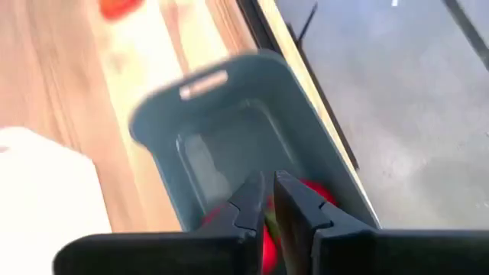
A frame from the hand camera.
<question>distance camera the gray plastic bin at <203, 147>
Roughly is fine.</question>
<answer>Approximately 269 millimetres</answer>
